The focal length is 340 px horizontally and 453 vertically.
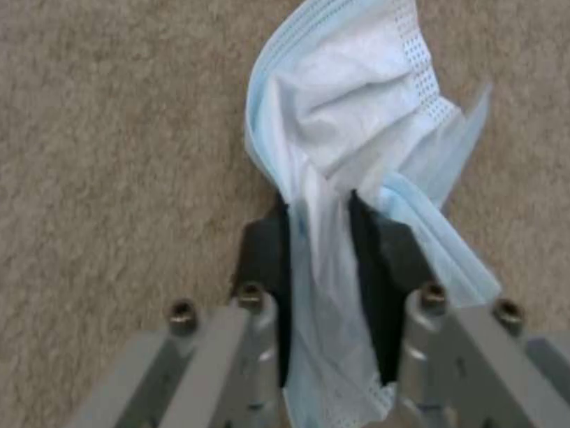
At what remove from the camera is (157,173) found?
12.5cm

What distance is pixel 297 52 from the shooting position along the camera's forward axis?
5.17 inches

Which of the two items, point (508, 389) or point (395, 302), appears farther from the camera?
point (395, 302)

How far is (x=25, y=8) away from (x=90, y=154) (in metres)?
0.049

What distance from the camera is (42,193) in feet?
0.396

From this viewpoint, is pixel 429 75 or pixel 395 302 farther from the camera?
pixel 429 75

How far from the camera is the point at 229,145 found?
5.07 inches

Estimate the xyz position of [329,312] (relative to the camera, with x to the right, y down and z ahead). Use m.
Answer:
(0.016, 0.026, 0.119)

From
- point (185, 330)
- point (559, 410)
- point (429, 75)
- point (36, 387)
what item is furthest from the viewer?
point (429, 75)

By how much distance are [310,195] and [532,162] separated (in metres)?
0.095

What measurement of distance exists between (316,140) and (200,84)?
47 mm

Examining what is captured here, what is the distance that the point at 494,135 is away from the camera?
0.137m

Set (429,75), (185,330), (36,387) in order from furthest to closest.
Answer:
(429,75), (36,387), (185,330)

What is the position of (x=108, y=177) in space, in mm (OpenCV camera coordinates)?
(-63, -10, 123)

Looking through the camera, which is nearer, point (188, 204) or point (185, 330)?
point (185, 330)

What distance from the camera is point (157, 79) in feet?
0.426

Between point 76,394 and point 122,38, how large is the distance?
0.316 feet

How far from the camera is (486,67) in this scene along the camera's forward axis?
14.2 cm

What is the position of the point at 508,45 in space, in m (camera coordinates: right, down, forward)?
(0.097, -0.055, 0.144)

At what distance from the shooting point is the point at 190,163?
12.7 cm

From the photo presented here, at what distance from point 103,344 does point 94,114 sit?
0.062 m

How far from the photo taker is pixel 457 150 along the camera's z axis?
5.28 inches

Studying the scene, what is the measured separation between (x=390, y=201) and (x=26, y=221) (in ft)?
0.424
